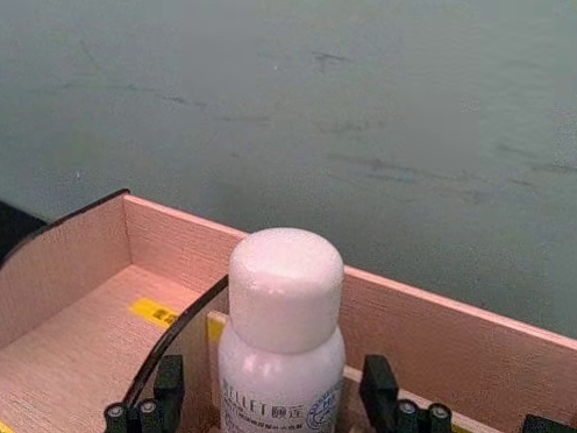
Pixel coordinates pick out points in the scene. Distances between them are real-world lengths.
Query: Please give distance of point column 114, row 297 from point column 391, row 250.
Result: 7.3 inches
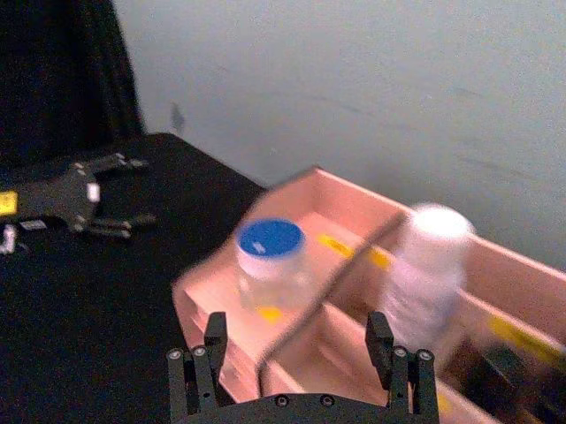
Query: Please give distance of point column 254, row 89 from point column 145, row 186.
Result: 10.6 inches
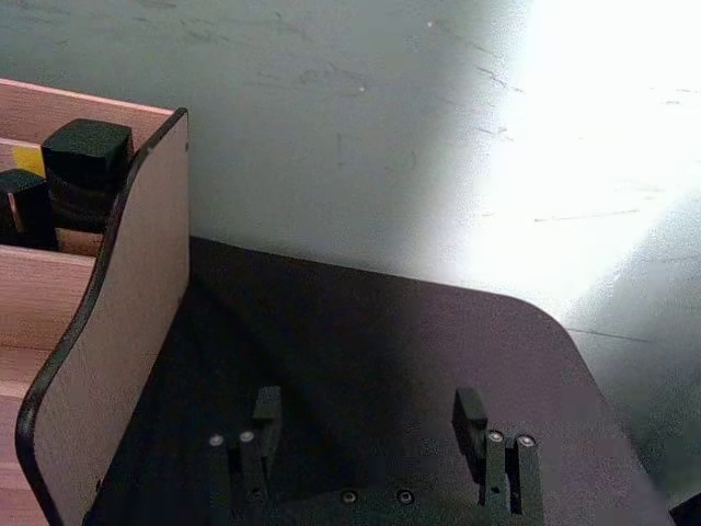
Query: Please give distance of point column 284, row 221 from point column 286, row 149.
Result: 2.7 inches
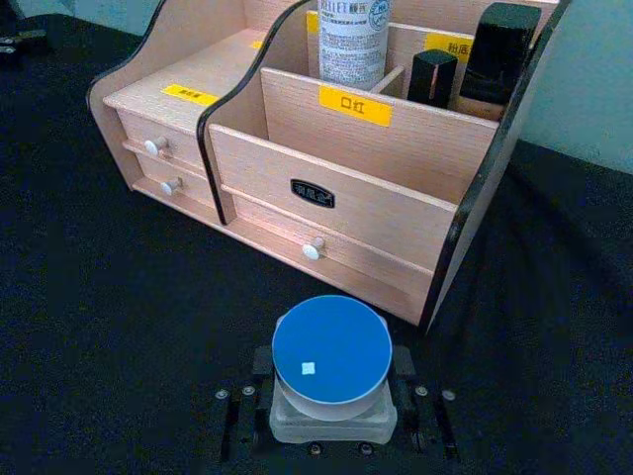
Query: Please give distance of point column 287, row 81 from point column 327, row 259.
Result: 4.9 inches
